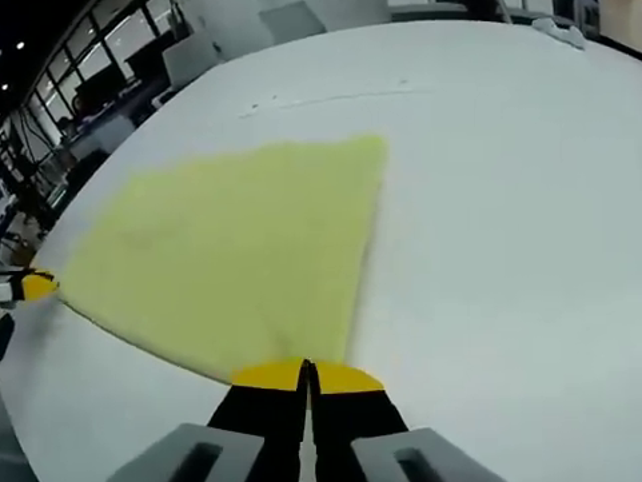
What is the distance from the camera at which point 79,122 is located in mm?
1749

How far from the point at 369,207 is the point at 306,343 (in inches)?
4.01

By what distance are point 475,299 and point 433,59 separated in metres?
0.422

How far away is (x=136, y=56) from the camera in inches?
91.37

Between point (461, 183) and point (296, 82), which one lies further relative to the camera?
point (296, 82)

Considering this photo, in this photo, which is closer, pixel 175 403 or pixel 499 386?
pixel 499 386

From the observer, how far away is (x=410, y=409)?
109 mm

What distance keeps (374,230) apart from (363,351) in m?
0.081

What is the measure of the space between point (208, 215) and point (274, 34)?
1.739m

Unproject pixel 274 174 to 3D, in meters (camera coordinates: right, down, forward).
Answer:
(-0.043, -0.061, 0.251)

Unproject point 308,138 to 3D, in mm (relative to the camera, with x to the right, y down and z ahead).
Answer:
(-12, -109, 285)

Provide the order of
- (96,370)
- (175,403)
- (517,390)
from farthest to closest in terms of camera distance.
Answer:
(96,370) → (175,403) → (517,390)

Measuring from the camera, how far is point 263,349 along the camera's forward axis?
0.481ft

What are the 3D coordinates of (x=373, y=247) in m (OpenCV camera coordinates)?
(0.033, 0.004, 0.174)

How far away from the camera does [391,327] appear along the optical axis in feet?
0.455

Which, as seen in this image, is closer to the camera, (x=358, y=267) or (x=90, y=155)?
(x=358, y=267)

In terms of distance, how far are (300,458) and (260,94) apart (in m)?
0.506

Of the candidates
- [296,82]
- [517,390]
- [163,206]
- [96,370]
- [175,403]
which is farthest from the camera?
[296,82]

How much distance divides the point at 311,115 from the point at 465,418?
13.12 inches

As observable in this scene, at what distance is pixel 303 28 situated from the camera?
4.944 feet

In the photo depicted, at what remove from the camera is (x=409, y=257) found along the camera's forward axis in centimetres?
16.3

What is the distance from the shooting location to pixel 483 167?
0.191 metres

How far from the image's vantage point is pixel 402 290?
0.493 ft
